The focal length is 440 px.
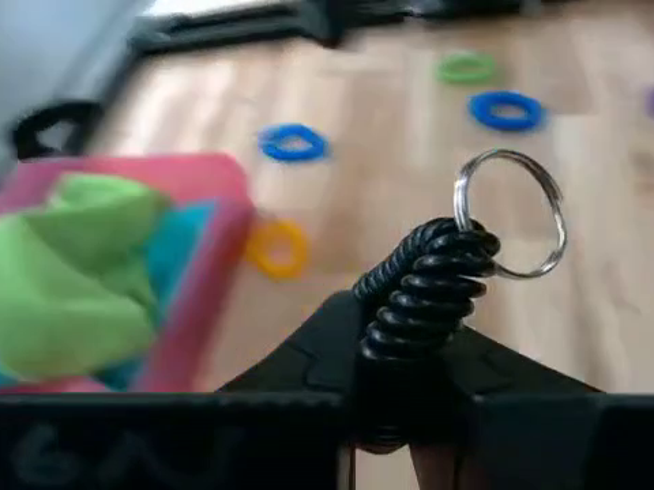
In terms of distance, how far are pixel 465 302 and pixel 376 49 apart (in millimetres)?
444

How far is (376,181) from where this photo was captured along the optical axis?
34.9 cm

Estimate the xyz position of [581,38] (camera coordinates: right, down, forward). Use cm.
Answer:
(23.6, -19.2, 40.8)

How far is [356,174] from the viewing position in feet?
1.178

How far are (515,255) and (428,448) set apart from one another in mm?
237

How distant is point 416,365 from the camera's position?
74 millimetres

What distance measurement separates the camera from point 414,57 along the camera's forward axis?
44.2cm

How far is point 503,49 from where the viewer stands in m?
0.423

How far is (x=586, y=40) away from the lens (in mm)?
405

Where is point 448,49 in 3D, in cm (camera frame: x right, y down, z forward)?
(12.1, -19.4, 43.8)

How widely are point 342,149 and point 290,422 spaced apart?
361 mm

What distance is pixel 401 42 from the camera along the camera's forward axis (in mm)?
464

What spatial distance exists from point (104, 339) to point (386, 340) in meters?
0.226

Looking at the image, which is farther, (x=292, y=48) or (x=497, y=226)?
(x=292, y=48)

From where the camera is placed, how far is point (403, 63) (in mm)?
440

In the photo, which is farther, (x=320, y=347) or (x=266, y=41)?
(x=266, y=41)

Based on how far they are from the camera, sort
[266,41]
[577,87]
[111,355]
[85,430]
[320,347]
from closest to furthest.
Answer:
[85,430] < [320,347] < [111,355] < [577,87] < [266,41]
